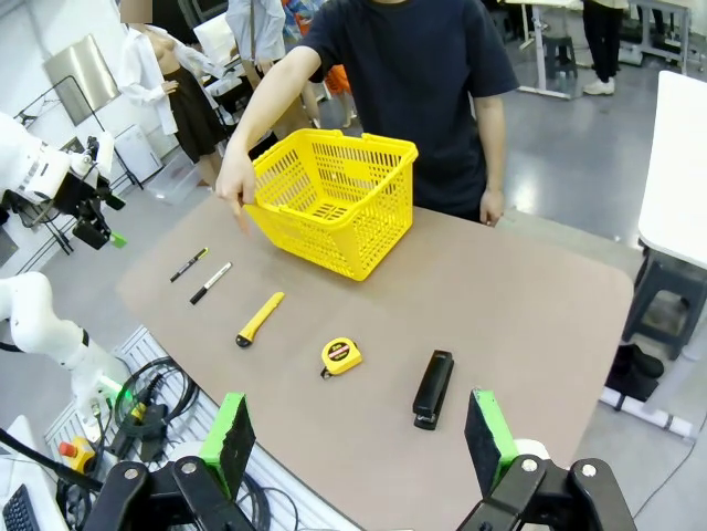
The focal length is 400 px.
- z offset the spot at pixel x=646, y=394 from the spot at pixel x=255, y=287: 30 cm
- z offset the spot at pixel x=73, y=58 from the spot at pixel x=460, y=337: 215 cm
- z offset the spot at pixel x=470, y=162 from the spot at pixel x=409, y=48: 21 cm
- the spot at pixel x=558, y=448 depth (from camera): 48 cm
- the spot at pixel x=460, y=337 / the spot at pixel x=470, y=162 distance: 48 cm
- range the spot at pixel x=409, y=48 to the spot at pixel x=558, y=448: 76 cm
